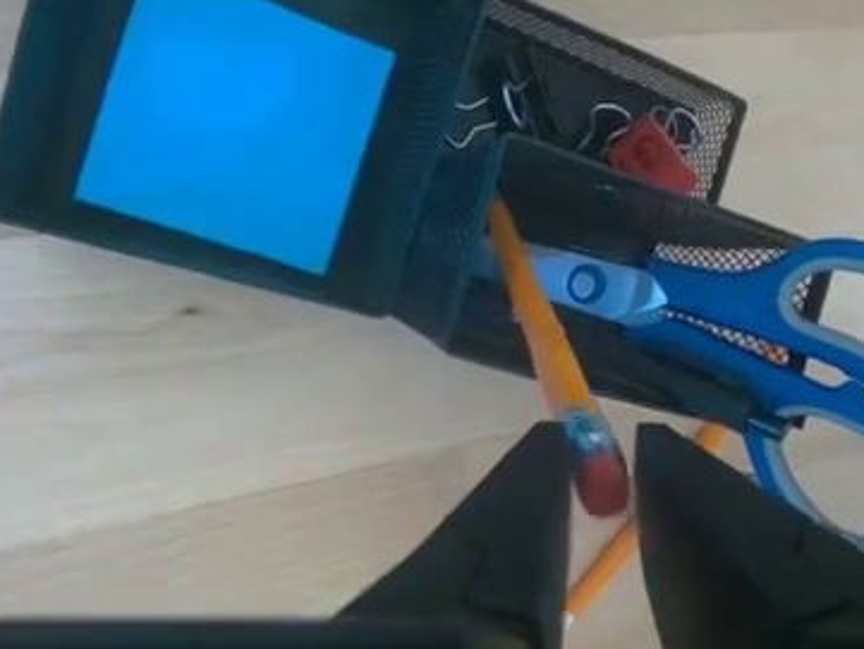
To withdraw sideways from the small red block @ (645, 142), should the gripper move to the left or to the right?
Answer: left
Should the gripper go up or down in the frame to retreat from the small red block @ (645, 142)?
Answer: down
Would advancing the gripper 10 centimeters along its pointing direction leave the fingertips short of the point level with the small red block @ (645, 142)?
Answer: yes
